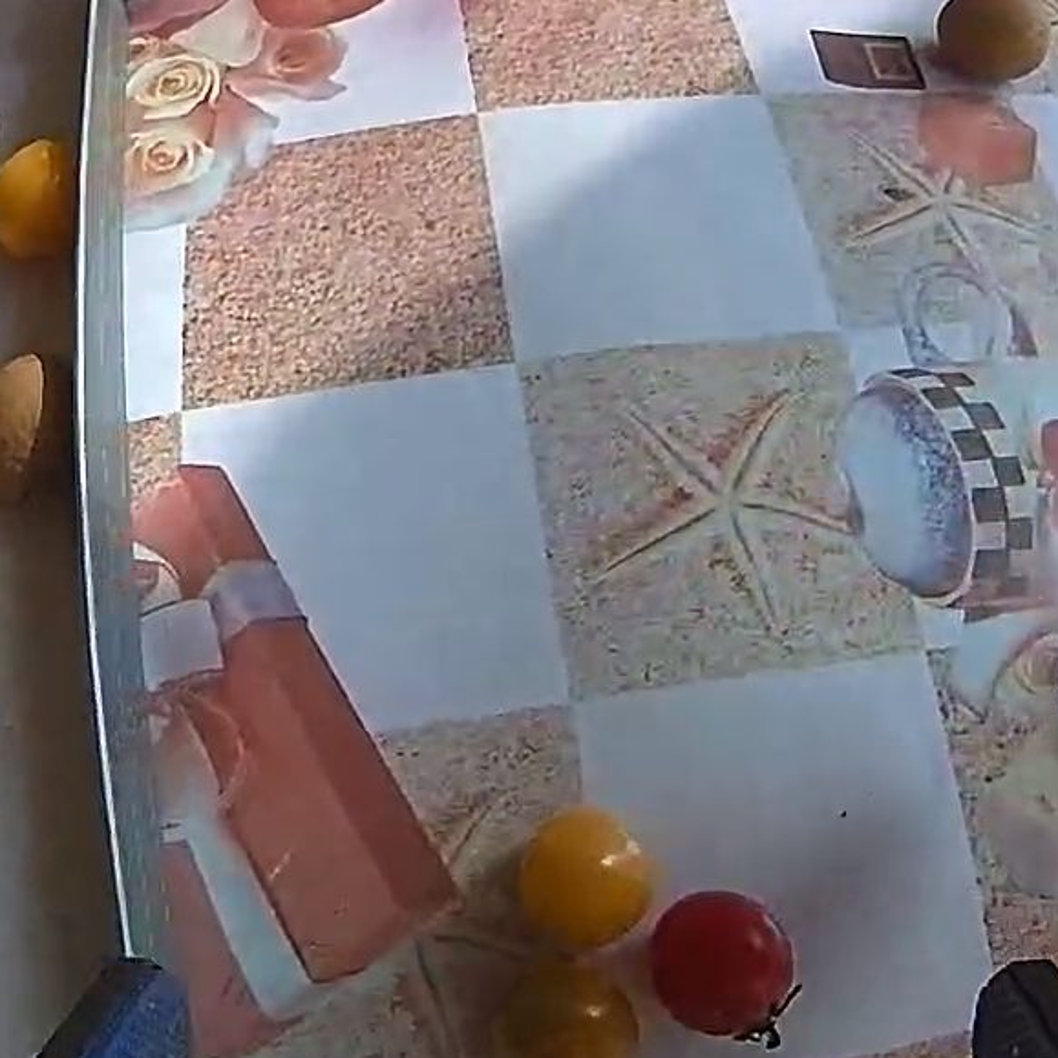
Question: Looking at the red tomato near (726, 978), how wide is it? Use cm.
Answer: 2 centimeters

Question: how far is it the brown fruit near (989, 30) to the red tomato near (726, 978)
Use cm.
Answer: 21 centimeters

